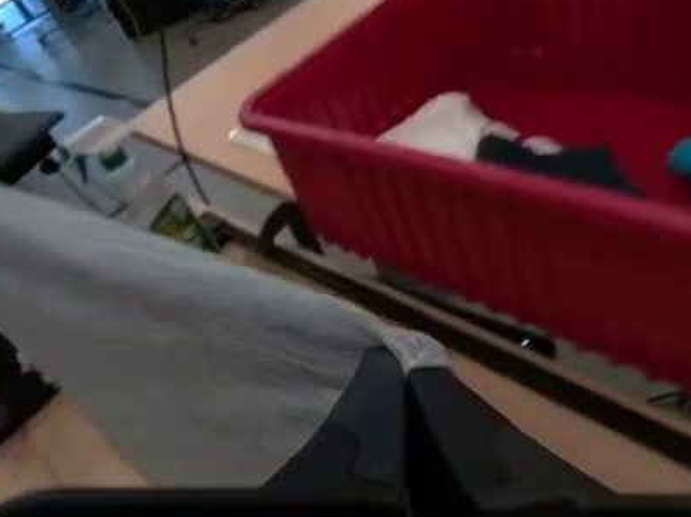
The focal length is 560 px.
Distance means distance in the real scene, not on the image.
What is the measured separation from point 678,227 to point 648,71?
0.469 meters

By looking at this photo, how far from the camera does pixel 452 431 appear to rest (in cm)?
7.2

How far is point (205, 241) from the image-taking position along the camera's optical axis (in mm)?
818

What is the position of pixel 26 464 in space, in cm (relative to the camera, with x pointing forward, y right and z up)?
(69.7, -40.1, -26.0)

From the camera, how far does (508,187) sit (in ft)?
1.405

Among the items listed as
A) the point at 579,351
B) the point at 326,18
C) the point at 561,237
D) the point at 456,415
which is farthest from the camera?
the point at 326,18

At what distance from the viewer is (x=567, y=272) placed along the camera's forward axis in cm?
46.9

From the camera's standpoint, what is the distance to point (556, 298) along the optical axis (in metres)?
0.504

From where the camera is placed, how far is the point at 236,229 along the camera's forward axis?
895 millimetres

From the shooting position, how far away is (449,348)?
62.9 centimetres

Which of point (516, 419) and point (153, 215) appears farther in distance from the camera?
point (153, 215)

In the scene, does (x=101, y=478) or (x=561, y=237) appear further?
(x=101, y=478)

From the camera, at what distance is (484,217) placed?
488 millimetres

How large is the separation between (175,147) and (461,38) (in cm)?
59.8

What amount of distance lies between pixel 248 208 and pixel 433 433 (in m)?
0.900

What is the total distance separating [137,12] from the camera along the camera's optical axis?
12.603ft

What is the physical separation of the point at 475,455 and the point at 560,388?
1.751ft

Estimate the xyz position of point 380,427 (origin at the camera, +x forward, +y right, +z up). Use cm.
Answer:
(7.2, 0.4, -2.2)

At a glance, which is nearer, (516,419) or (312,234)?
(516,419)

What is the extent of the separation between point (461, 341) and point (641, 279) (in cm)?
23.8

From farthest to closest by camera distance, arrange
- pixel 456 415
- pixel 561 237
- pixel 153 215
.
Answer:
pixel 153 215
pixel 561 237
pixel 456 415

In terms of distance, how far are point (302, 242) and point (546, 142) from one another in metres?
0.359

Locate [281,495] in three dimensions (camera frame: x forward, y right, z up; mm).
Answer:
(35, -4, -15)
